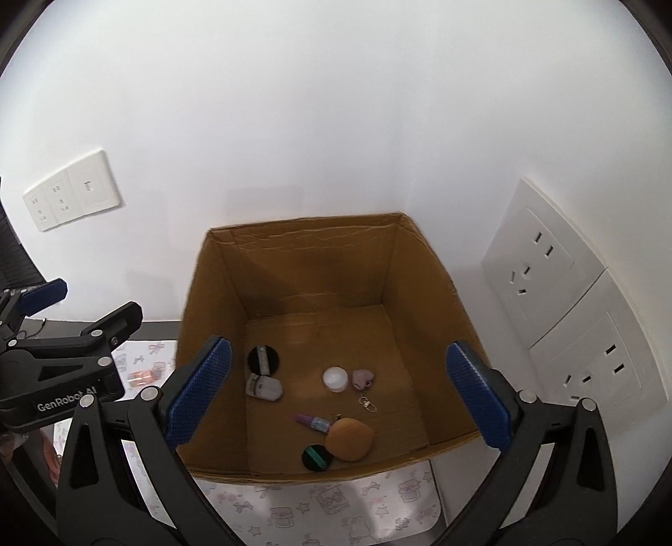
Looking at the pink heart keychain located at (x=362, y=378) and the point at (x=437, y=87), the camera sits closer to the point at (x=437, y=87).
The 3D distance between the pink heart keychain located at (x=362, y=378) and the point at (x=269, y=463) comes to 19 cm.
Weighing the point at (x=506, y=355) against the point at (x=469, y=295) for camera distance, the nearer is the point at (x=506, y=355).
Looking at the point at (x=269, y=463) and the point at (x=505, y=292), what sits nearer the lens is the point at (x=505, y=292).
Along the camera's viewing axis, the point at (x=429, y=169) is 27 cm out.
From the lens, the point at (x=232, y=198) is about 29 cm away.
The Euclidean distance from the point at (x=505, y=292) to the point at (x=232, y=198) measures 31 cm.
